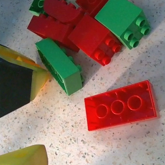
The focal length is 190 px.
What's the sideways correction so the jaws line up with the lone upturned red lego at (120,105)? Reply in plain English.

I'd say 0.8cm right.

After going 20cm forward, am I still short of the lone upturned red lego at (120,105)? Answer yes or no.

no

